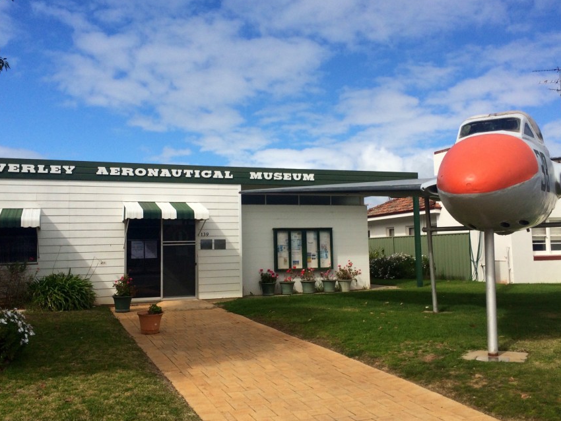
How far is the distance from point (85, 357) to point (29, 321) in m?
3.98

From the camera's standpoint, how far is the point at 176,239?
611 inches

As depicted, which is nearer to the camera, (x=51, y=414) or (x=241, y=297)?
(x=51, y=414)

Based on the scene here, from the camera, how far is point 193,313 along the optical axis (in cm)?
1304

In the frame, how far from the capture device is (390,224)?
84.8 feet

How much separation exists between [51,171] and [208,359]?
28.3 feet

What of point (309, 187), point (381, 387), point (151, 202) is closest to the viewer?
point (381, 387)

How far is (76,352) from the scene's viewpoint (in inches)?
318

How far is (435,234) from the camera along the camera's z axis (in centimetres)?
2202

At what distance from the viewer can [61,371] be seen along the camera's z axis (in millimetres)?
6902

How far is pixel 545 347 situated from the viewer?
761 centimetres

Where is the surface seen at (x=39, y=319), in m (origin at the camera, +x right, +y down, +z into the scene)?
(-5.13, 2.31, 11.46)

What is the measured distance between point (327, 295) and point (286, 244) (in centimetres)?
235

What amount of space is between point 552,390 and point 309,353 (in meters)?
3.53

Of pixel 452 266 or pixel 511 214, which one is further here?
pixel 452 266

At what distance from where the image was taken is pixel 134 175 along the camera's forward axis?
593 inches

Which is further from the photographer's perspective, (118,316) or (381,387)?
(118,316)

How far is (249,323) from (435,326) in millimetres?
3854

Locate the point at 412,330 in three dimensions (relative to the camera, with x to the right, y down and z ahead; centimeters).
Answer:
(224, 203, 909)

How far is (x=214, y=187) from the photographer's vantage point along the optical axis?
15859 mm

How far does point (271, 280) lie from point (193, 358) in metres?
8.40

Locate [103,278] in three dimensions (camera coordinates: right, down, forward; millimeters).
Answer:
(-4802, 1849, 14583)

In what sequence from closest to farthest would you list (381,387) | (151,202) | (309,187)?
1. (381,387)
2. (309,187)
3. (151,202)
